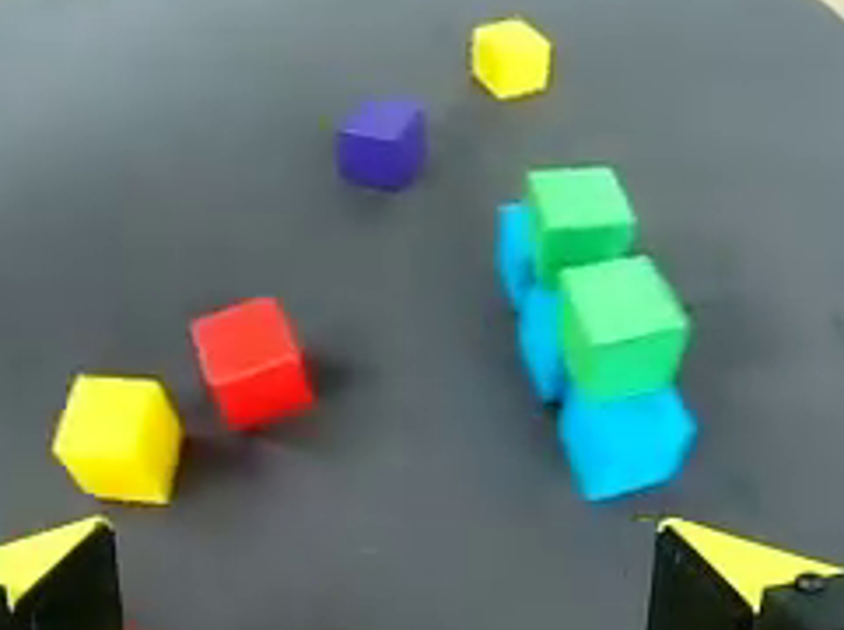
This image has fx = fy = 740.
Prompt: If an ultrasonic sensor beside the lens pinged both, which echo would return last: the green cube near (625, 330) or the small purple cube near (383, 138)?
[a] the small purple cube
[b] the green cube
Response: [a]

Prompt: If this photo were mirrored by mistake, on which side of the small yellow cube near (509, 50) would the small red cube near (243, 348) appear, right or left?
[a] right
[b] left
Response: [a]

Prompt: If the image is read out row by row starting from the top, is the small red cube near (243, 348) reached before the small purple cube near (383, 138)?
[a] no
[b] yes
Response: [a]

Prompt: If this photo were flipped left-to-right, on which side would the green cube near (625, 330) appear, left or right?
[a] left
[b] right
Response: [a]

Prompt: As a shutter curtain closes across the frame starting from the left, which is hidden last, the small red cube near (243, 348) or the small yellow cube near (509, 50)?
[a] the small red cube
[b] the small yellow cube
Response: [b]

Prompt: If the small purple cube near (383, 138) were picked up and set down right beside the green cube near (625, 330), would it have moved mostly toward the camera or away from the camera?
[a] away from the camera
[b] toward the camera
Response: [b]

